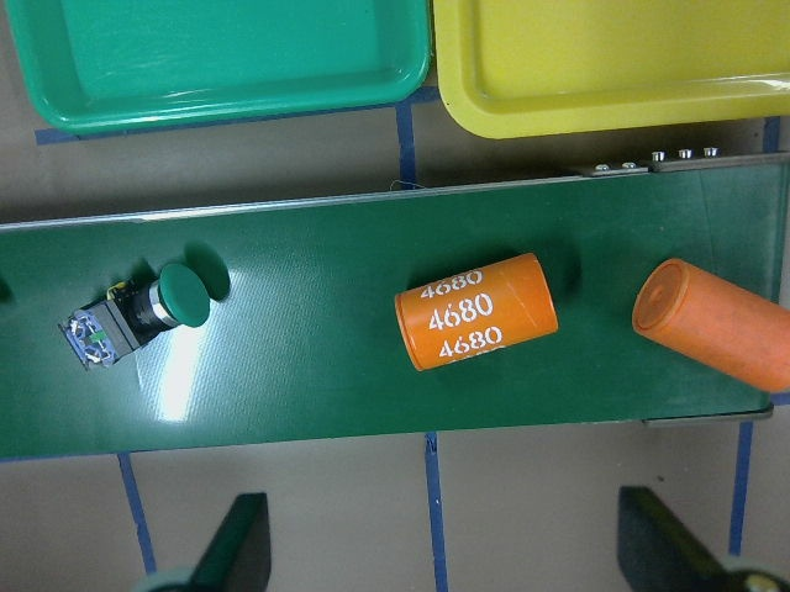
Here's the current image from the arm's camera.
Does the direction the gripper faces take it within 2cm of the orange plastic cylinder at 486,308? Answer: no
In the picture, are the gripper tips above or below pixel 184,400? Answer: below
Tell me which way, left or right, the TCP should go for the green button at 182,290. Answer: left
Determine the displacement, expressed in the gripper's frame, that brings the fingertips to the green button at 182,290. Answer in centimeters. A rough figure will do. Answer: left 13cm, up 4cm, forward 17cm
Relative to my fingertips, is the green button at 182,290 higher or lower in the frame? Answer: higher
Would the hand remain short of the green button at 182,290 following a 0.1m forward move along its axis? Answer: yes
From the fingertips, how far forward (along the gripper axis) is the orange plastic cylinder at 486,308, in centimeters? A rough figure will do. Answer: about 15cm
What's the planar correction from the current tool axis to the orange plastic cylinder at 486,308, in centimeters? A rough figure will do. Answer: right 3cm, up 4cm
